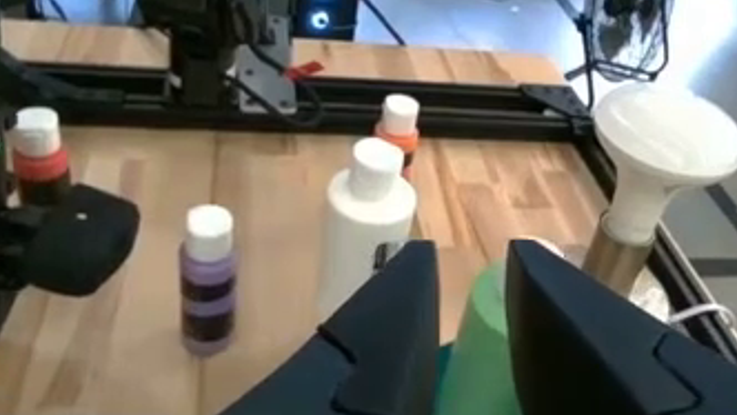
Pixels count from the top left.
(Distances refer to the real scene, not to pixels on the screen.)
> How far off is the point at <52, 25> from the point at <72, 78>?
The 3D distance between the point at <72, 78> and the point at <52, 25> comes to 5.4 in.
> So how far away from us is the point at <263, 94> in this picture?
From where the picture was taken, the point at <263, 94> is about 25.5 in away.
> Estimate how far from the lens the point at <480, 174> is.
The distance from the camera to the point at <480, 174> is 25.8 in.
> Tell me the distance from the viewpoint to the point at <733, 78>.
From the look of it, the point at <733, 78> is 111.3 in from the camera.
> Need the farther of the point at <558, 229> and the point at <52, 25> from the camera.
Of the two, the point at <558, 229> and the point at <52, 25>, the farther is the point at <52, 25>.
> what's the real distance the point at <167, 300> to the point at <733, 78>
distance from the point at <167, 300> to the point at <733, 78> is roughly 114.3 in
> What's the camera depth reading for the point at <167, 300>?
In camera coordinates, the point at <167, 300> has a depth of 19.6 in.
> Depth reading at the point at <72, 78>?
The distance from the camera to the point at <72, 78> is 25.8 in.
